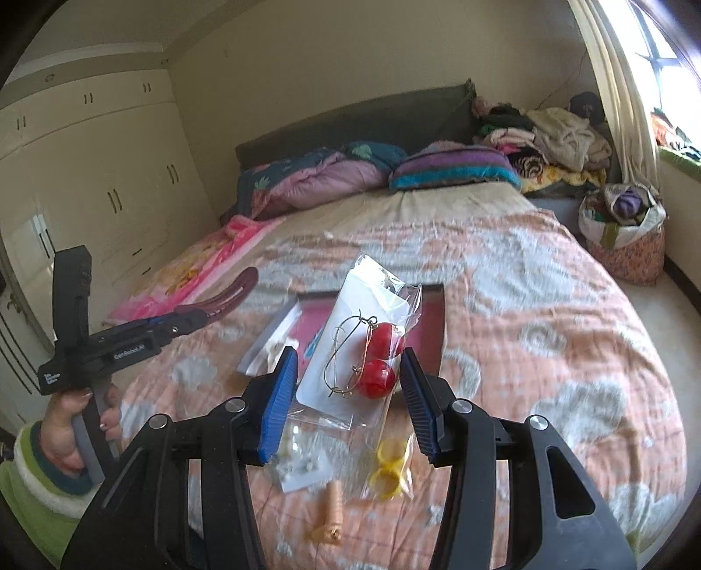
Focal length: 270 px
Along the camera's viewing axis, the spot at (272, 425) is 7.4 cm out.
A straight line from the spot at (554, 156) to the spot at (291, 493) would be 183.3 cm long.
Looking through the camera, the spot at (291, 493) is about 23.5 cm away.
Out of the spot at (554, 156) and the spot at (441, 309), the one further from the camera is the spot at (554, 156).
